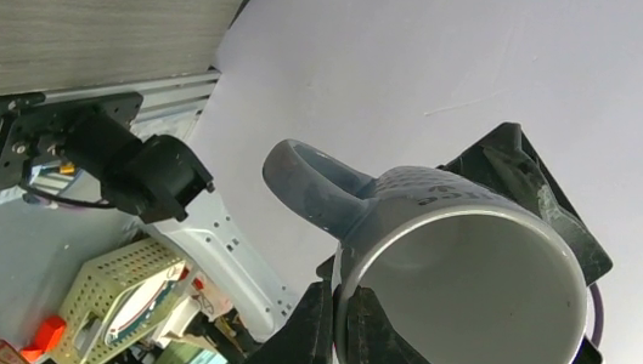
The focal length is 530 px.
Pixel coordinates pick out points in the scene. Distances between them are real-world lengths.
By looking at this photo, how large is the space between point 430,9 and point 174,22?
34.8cm

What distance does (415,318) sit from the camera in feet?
0.59

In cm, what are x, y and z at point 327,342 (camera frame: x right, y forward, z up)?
(0.1, 9.2, -2.9)

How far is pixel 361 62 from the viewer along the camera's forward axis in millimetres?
790

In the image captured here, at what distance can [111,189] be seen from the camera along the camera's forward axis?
0.53 metres

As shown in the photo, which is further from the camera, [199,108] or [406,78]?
[199,108]

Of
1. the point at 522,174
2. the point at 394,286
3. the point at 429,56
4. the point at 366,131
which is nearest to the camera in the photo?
the point at 394,286

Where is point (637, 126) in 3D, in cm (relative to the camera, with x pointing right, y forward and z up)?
(43.7, 70.7, 7.7)

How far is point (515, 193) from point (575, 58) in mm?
564

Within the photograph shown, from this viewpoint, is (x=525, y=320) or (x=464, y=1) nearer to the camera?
(x=525, y=320)

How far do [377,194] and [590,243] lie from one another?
17.6 cm

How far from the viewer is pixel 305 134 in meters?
0.84

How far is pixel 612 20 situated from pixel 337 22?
373 mm

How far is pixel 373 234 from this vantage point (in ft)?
0.44

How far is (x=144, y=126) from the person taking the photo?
72.8 cm

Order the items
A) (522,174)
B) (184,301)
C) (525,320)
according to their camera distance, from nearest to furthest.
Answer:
(525,320) < (522,174) < (184,301)

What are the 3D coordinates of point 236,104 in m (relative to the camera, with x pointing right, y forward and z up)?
(-0.135, 0.862, 0.123)

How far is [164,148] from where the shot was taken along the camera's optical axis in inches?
21.49

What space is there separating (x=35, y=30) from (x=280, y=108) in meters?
0.43

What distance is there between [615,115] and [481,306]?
65.9 cm

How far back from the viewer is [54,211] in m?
0.65

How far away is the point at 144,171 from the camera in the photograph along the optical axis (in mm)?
526
